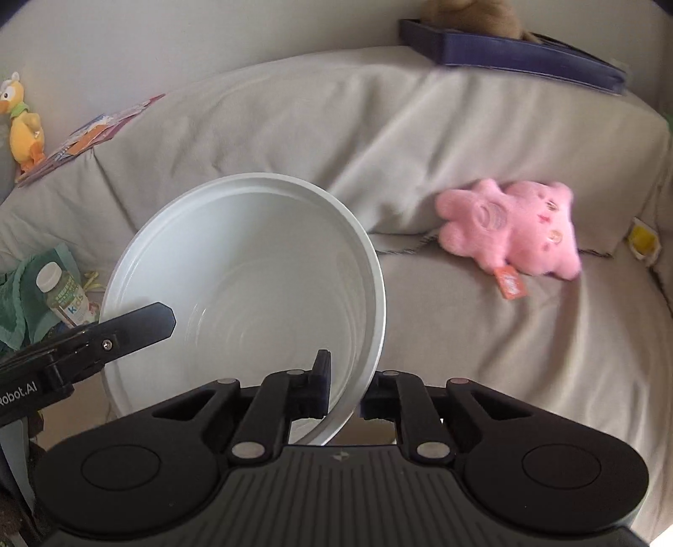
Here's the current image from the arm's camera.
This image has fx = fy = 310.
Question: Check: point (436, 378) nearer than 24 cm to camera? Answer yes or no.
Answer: no

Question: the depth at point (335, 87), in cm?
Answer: about 36.5 cm

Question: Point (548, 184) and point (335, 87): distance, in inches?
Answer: about 14.7 in

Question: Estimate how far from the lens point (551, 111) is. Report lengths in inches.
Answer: about 14.1 in

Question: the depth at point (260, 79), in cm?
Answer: about 35.9 cm

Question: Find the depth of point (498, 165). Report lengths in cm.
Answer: about 43.3 cm

